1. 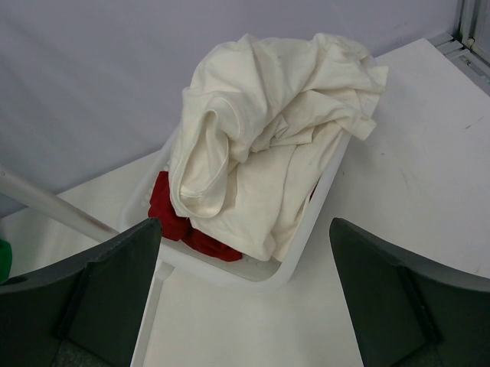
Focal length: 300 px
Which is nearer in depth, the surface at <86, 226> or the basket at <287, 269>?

basket at <287, 269>

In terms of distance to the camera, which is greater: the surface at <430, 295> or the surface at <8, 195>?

surface at <8, 195>

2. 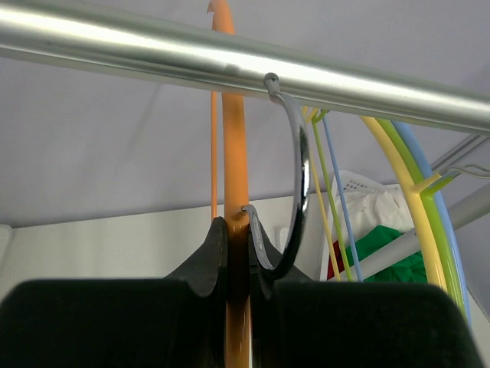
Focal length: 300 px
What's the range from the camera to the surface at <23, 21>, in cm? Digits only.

8.3

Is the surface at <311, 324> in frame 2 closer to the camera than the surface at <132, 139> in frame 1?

Yes.

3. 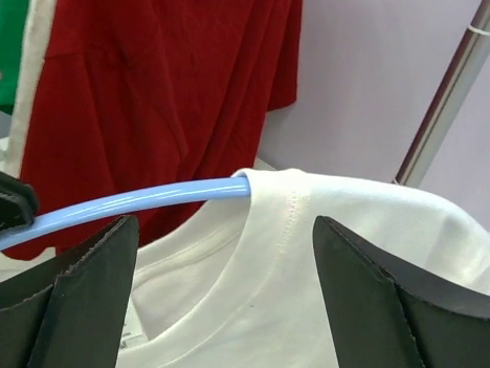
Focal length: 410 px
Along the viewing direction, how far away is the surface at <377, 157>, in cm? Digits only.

64.2

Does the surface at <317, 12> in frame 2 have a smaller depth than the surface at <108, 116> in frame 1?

Yes.

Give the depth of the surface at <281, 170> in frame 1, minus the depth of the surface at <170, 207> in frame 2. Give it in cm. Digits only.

-33.9

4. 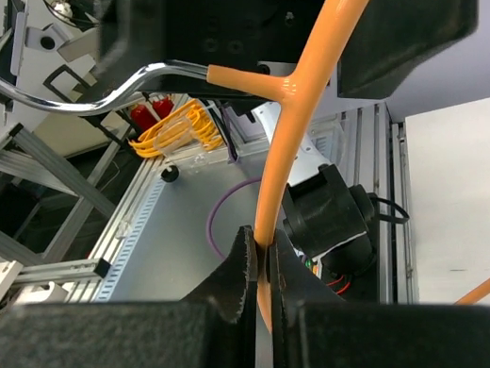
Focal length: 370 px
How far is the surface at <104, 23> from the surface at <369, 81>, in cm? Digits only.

9.5

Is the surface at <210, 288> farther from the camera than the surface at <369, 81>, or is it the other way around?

surface at <369, 81>

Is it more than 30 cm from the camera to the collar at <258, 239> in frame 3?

No.

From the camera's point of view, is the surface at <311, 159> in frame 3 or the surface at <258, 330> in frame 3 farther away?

surface at <311, 159> in frame 3

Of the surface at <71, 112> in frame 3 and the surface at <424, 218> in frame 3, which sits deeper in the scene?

surface at <71, 112> in frame 3

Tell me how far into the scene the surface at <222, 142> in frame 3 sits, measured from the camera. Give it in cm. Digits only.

52.3

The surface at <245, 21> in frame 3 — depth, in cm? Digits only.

45.5

